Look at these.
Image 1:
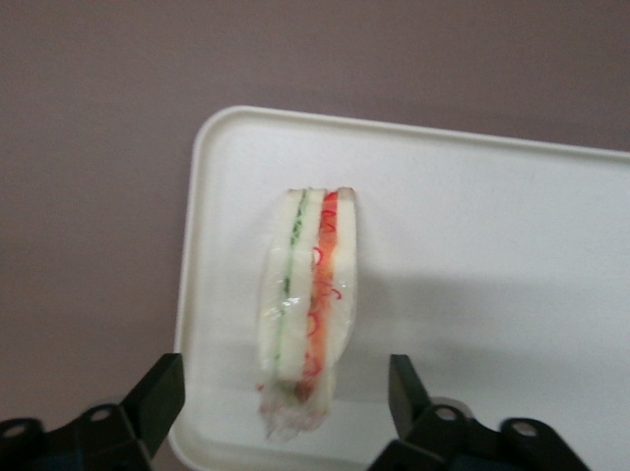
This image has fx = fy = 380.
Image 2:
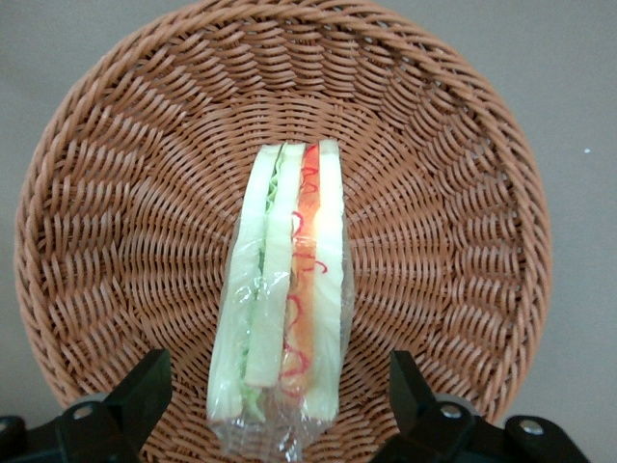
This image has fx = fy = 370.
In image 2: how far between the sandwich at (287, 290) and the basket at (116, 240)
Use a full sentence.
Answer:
The distance of the sandwich at (287, 290) from the basket at (116, 240) is about 15.3 cm.
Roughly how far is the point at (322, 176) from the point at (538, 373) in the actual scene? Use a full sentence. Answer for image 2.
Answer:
distance from the point at (322, 176) to the point at (538, 373) is roughly 20.8 cm
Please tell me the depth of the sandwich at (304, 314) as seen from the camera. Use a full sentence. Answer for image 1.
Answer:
The photo places the sandwich at (304, 314) at a depth of 19.0 cm.
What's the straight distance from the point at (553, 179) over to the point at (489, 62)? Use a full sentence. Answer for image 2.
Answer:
As the crow flies, the point at (553, 179) to the point at (489, 62) is 8.9 cm.
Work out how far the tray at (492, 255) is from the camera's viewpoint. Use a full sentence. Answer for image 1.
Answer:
The photo places the tray at (492, 255) at a depth of 26.3 cm.
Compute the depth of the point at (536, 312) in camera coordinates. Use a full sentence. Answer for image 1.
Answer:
The point at (536, 312) lies at roughly 26.5 cm from the camera.
